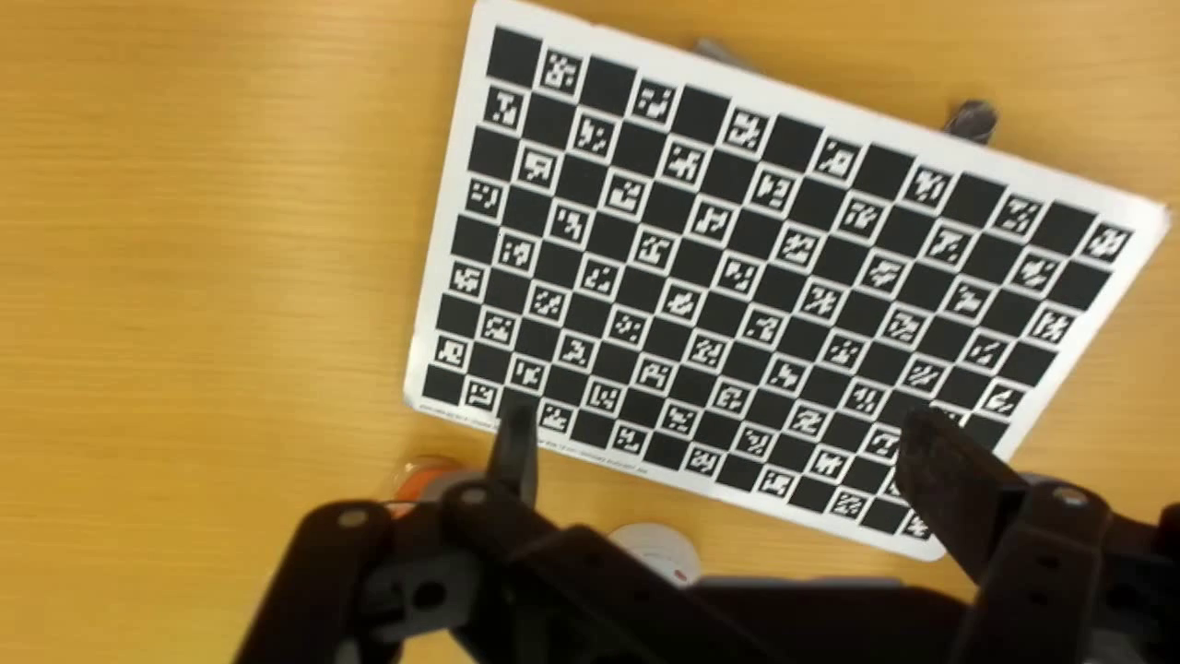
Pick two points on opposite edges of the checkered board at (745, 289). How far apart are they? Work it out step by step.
Actual span ~ 29.8 cm
Edges: (439, 196), (1059, 385)
Apparent span = sqrt((1059 - 439)**2 + (385 - 196)**2) = 648 px
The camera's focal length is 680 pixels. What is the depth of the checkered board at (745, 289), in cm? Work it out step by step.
Distance from the camera = focal length * actual span / apparent span = 680 * 29.8 / 648 = 31.3 cm
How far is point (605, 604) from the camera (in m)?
0.083
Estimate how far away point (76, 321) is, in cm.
35.7
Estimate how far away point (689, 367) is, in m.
0.329
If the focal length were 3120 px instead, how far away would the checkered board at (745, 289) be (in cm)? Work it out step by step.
Distance from the camera = focal length * actual span / apparent span = 3120 * 29.8 / 648 = 143.5 cm
